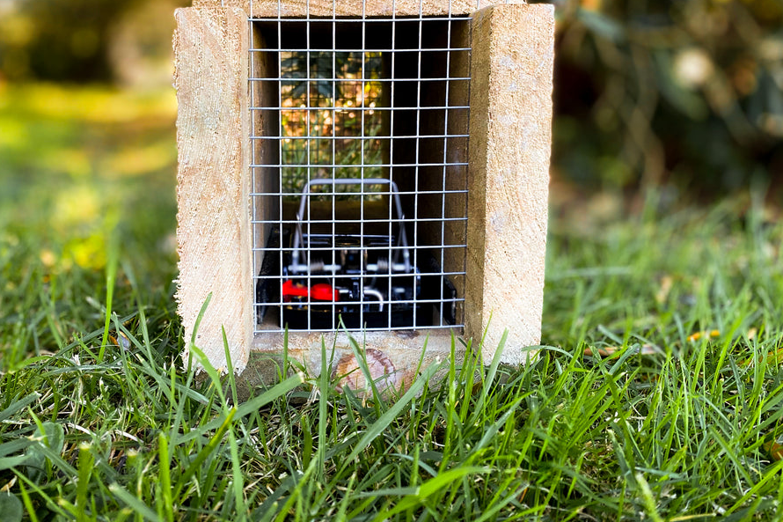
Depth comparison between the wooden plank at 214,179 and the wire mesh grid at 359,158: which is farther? wire mesh grid
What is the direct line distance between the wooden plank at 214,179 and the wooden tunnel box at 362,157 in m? 0.073
